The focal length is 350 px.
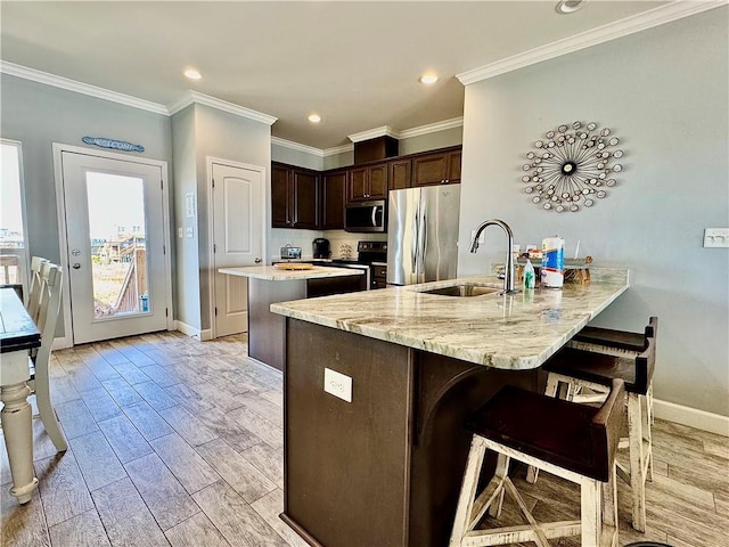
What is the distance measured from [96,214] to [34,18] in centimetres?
175

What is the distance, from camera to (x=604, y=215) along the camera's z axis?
8.08 feet

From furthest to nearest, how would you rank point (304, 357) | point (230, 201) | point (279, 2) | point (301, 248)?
point (301, 248) > point (230, 201) > point (279, 2) > point (304, 357)

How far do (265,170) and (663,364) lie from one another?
13.7 ft

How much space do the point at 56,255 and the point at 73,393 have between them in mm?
1616

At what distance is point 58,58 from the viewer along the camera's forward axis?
9.56 feet

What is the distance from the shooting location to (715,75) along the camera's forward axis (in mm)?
2086

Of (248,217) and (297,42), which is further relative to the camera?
(248,217)

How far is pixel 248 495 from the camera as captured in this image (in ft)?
5.11

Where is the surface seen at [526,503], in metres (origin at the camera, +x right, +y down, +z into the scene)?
(0.71, 1.01, 1.54)

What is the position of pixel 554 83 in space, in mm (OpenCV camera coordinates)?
(1432, -1432, 2650)

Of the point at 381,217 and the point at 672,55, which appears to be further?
the point at 381,217

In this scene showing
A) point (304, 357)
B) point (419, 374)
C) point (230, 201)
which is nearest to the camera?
point (419, 374)

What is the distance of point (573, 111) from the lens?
8.43 ft

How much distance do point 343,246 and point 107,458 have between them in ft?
13.9

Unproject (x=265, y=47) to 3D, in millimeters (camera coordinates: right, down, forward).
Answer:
(-756, -1735, 2693)

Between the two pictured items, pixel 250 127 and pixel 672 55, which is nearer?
pixel 672 55

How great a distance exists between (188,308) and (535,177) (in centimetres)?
378

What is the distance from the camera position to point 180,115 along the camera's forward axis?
386cm

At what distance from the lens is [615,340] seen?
67.1 inches

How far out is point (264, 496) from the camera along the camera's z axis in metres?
1.55

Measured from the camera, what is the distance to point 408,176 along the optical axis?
4387 millimetres

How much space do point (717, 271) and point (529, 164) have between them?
1355mm
